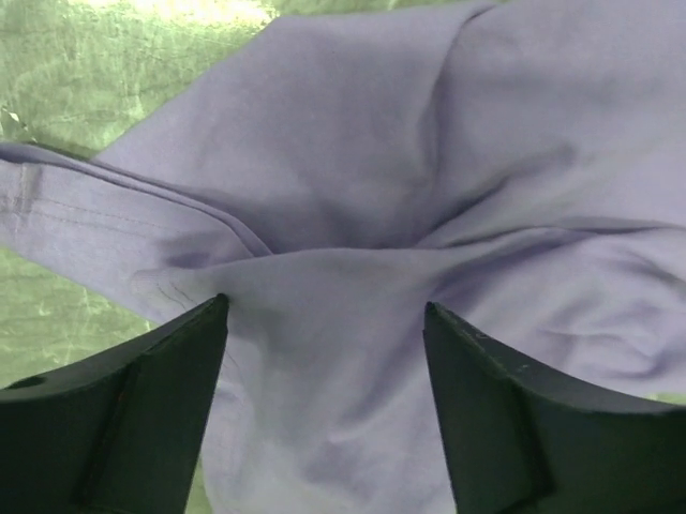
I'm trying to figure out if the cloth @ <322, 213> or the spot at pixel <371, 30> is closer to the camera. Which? spot at pixel <371, 30>
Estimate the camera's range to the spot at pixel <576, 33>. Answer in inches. 5.6
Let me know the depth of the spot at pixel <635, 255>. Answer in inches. 6.8
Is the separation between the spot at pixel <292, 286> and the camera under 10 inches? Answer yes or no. yes
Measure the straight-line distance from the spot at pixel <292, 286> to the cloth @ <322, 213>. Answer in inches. 1.4
